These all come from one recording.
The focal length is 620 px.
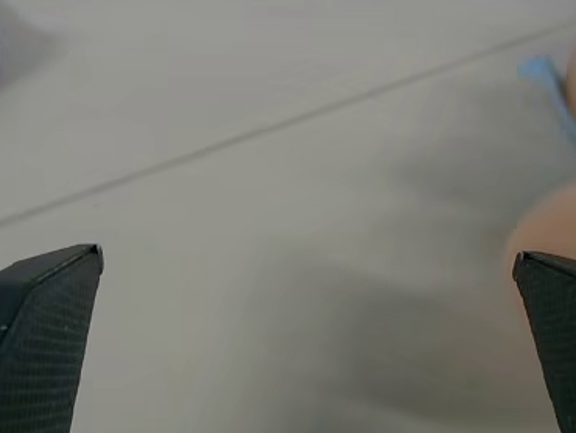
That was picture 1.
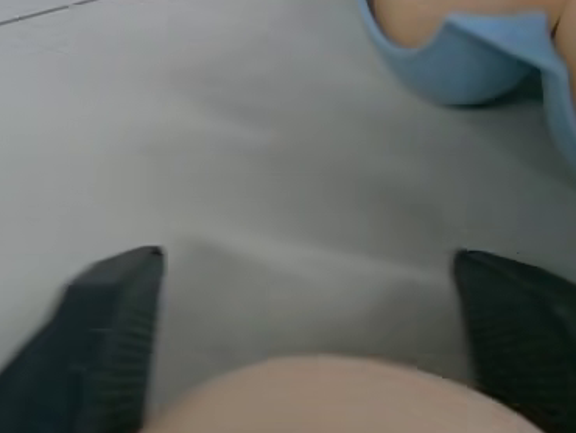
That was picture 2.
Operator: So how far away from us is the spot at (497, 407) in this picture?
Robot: 6.4 centimeters.
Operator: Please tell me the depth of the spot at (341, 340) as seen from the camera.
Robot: Depth: 10.0 centimeters.
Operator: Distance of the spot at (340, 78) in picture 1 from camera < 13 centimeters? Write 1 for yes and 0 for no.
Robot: 0
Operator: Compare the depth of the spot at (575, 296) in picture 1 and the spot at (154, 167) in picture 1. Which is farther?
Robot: the spot at (154, 167) in picture 1
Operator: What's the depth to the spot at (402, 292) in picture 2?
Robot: It's roughly 10.6 centimeters from the lens.
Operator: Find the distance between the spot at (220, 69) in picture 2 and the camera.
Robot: I'd say 14.3 centimeters.
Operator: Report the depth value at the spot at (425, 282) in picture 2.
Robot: Depth: 10.7 centimeters.
